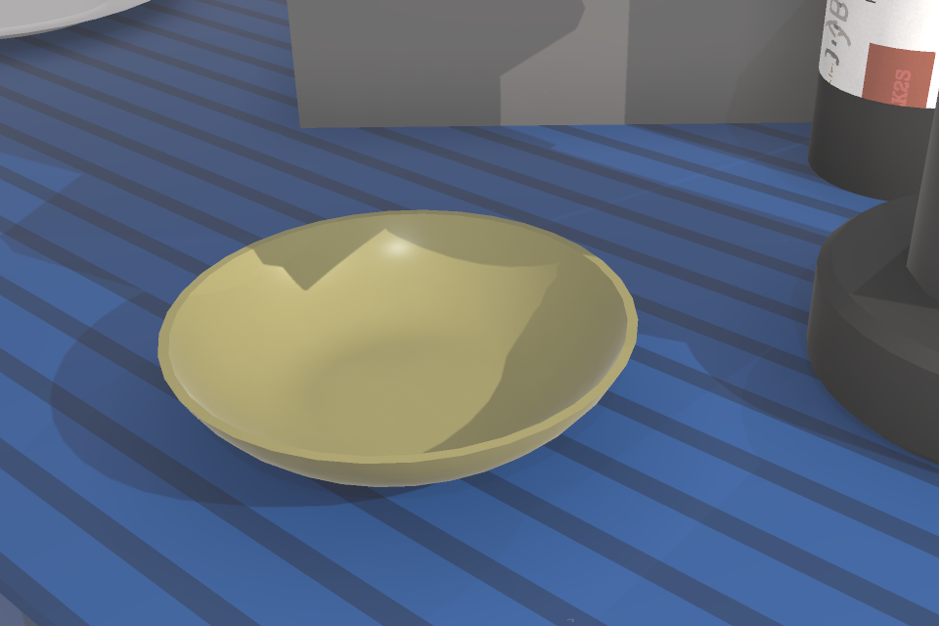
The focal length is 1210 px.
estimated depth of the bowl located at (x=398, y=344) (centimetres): 39.4
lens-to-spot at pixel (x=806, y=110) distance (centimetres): 55.0
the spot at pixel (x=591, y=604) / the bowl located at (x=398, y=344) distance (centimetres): 12.6
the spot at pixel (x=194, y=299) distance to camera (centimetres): 37.0
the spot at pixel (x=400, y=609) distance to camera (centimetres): 29.8
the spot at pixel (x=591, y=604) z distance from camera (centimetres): 29.8
